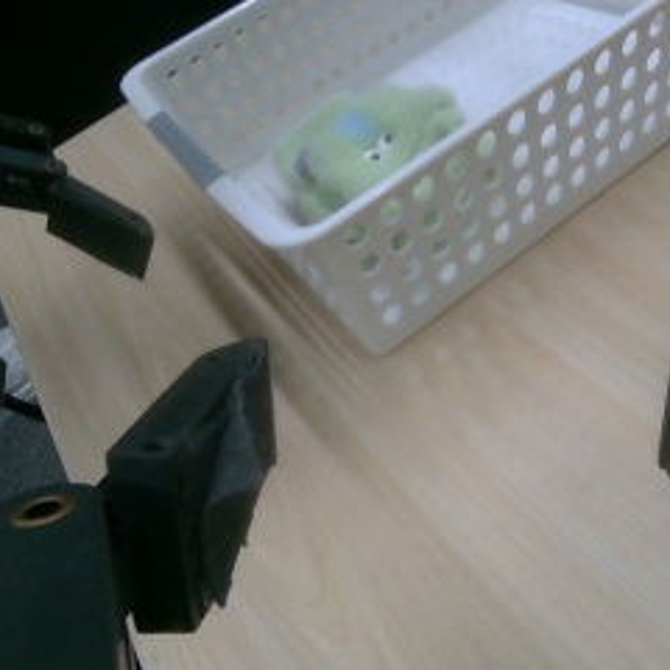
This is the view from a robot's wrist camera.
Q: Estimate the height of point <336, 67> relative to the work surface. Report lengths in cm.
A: 2.4 cm
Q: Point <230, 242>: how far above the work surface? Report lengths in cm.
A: 0.0 cm
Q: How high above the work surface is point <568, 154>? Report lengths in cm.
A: 4.1 cm
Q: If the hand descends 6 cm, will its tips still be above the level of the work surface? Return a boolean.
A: True
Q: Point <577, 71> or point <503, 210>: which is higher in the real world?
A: Point <577, 71>
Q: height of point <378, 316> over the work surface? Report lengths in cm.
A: 3.0 cm
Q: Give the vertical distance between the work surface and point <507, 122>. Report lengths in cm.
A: 7.4 cm
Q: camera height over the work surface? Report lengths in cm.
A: 20.7 cm
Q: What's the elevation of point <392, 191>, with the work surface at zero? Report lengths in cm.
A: 8.1 cm
